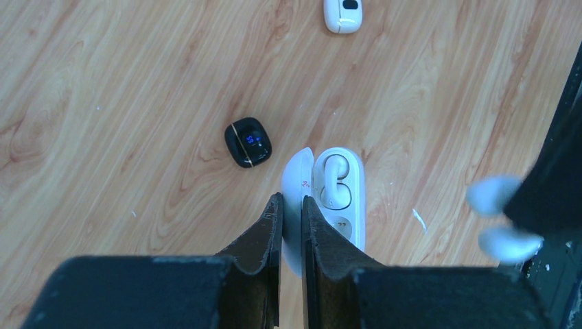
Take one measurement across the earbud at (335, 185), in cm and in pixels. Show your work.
Physical size ≈ 2.7 cm
Edges: (335, 155), (335, 209)
Apparent size = 209 − 155 = 54 px
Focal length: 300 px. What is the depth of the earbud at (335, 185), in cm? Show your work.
Distance from the camera = focal length × physical size / apparent size = 300 × 2.7 / 54 = 15.0 cm
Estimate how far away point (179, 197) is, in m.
0.329
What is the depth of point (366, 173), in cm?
35.0
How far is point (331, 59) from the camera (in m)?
0.360
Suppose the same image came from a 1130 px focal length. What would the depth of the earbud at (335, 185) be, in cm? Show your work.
Distance from the camera = focal length × physical size / apparent size = 1130 × 2.7 / 54 = 56.5 cm
